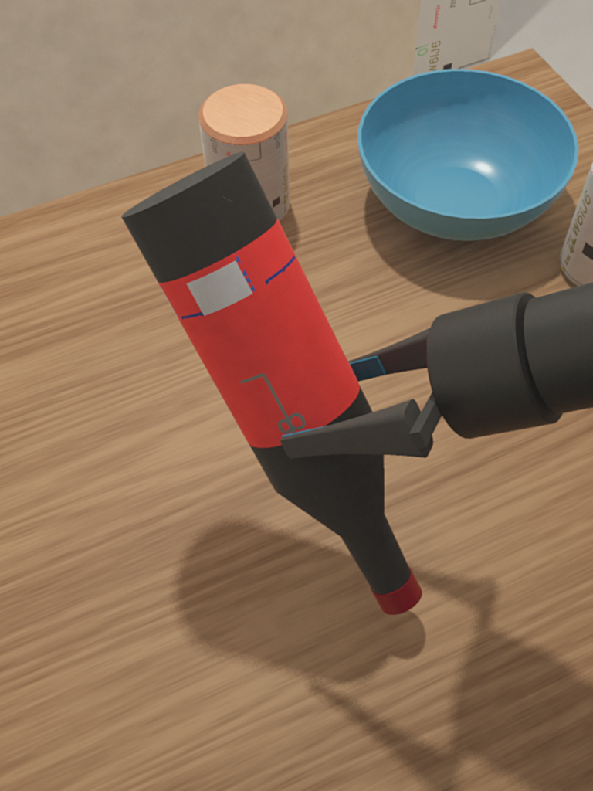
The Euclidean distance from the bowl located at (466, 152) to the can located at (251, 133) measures 9 inches.
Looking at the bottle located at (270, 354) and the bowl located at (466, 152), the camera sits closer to the bottle.
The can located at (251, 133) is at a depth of 28 inches.
